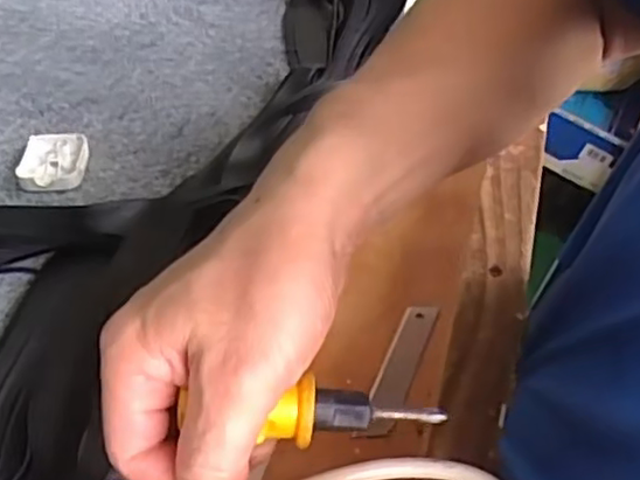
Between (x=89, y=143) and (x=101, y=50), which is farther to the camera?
(x=101, y=50)

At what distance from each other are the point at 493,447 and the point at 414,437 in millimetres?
55

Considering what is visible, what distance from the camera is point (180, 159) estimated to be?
0.466m

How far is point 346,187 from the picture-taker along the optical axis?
259mm

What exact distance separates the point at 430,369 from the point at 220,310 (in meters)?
0.221

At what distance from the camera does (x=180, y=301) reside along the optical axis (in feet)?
0.781

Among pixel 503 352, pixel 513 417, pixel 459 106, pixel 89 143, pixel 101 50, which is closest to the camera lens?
pixel 459 106

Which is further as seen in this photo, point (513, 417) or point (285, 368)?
point (513, 417)

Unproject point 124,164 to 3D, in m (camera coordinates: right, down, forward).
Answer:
(-0.125, -0.048, 0.463)

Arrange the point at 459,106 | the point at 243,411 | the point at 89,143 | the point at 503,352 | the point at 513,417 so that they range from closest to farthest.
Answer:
the point at 243,411
the point at 459,106
the point at 513,417
the point at 503,352
the point at 89,143

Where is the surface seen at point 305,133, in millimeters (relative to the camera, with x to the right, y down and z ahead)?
(-5, -39, 268)

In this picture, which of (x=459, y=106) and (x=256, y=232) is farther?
(x=459, y=106)

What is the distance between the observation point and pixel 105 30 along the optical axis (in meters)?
0.586

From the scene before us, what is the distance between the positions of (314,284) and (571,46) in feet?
0.623

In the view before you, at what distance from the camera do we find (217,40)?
1.903 feet

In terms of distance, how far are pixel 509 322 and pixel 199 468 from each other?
21.3cm

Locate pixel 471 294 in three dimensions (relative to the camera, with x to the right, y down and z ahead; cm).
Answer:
(8.4, 3.1, 40.5)

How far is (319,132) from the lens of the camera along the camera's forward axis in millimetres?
263

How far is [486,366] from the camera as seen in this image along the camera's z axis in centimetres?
36.6

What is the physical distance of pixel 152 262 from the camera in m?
0.371

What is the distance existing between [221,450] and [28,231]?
0.209 meters

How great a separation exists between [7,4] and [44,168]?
246 millimetres

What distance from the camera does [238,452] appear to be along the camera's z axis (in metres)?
0.233
